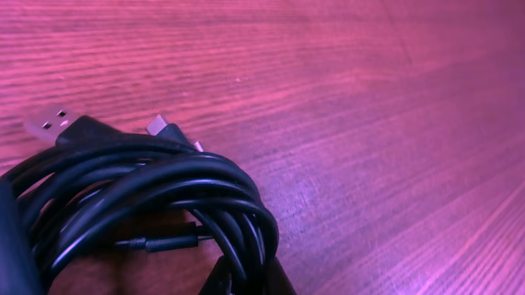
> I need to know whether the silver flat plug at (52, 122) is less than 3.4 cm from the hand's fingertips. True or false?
False
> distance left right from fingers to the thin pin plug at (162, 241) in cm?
2.9 cm to the left
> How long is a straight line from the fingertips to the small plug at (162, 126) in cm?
6.0 cm
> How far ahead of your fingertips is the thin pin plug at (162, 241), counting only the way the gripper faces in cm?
0.9 cm
